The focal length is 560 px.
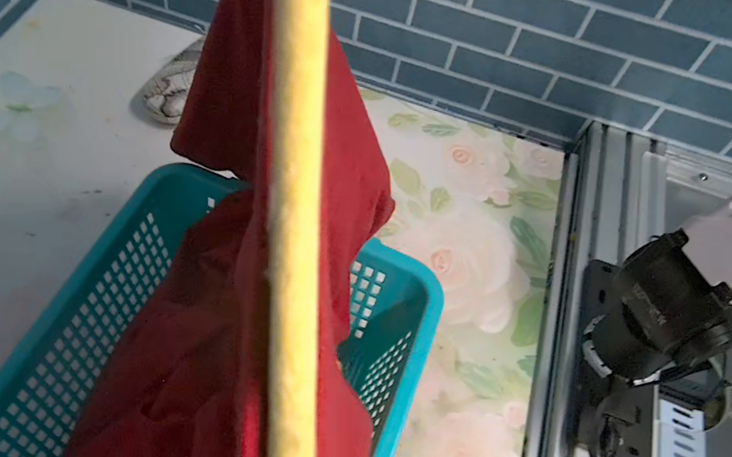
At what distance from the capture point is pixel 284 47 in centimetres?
7.2

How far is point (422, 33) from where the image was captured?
732 mm

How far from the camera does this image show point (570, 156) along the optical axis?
2.441 ft

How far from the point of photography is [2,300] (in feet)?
1.520

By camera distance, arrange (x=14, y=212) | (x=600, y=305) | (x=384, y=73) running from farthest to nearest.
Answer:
1. (x=384, y=73)
2. (x=600, y=305)
3. (x=14, y=212)

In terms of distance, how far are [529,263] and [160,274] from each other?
38.3cm

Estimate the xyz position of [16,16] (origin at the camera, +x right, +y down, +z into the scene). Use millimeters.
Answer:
(-459, -256, 701)

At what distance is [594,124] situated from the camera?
2.499ft

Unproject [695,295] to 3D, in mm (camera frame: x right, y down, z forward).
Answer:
(240, 52, 452)

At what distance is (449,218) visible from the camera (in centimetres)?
63.5

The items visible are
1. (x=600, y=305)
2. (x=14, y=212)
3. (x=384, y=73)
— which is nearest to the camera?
(x=14, y=212)

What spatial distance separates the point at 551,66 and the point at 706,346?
14.95 inches

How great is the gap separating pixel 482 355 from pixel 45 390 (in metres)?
0.383

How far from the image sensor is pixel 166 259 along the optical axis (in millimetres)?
472

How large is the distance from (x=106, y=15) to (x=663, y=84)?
2.237 ft

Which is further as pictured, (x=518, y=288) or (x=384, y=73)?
(x=384, y=73)

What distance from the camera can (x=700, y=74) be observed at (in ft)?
2.301

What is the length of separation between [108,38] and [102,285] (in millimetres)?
418

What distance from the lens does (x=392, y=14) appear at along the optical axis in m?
0.724

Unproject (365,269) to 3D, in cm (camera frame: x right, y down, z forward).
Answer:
(-0.4, 3.6, 47.6)

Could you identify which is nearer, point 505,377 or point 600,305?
point 505,377

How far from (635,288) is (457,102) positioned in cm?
37.7
